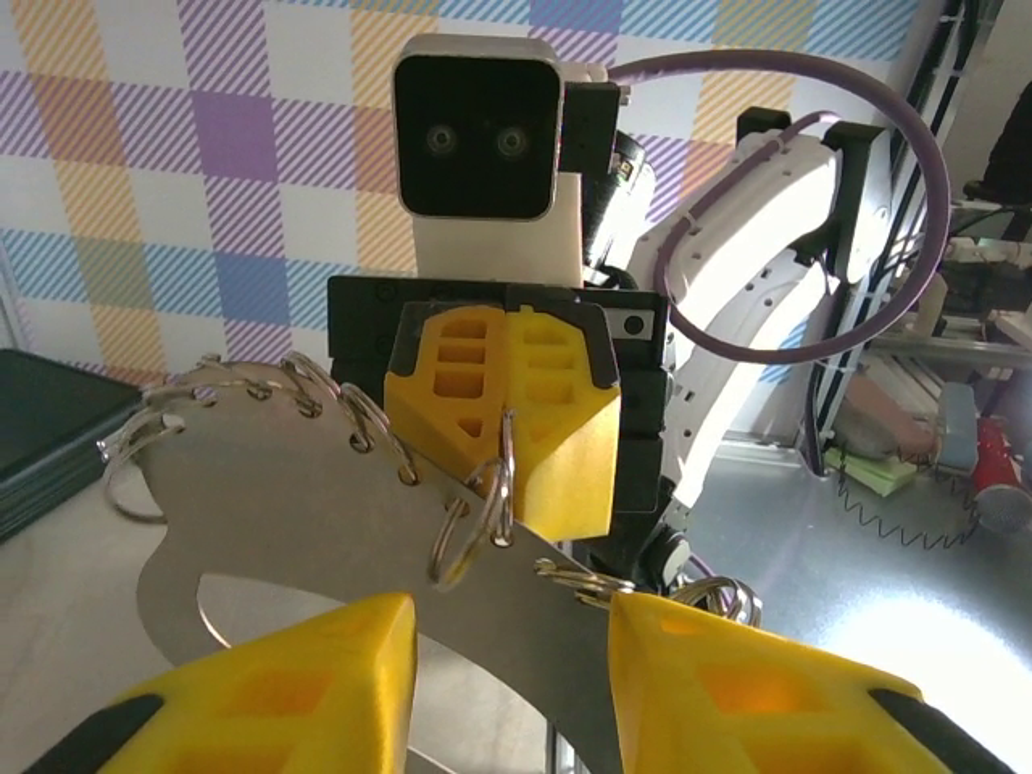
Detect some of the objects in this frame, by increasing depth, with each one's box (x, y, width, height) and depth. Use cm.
1. silver metal ring: [534, 558, 101, 52], 10.5 cm
2. silver metal ring: [492, 410, 24, 138], 10.8 cm
3. silver metal ring: [427, 458, 79, 132], 10.9 cm
4. silver metal ring: [198, 353, 76, 47], 11.7 cm
5. black box: [0, 350, 140, 192], 60.0 cm
6. red can: [972, 418, 60, 116], 65.4 cm

